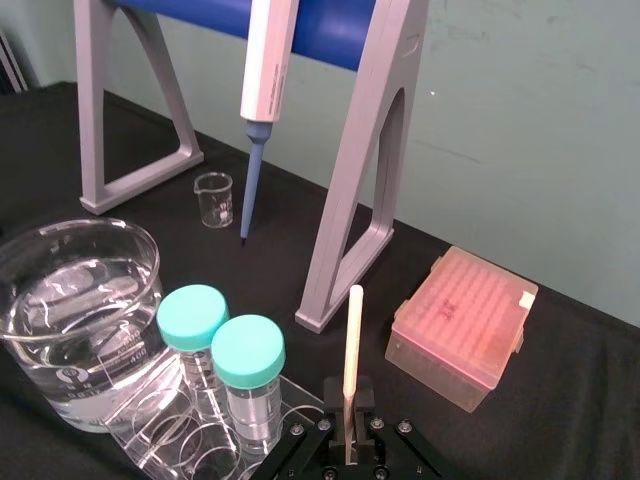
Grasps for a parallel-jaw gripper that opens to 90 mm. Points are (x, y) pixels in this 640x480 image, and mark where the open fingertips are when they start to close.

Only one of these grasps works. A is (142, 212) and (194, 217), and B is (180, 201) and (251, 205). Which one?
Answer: B

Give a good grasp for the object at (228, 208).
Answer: [[186, 207], [243, 203]]

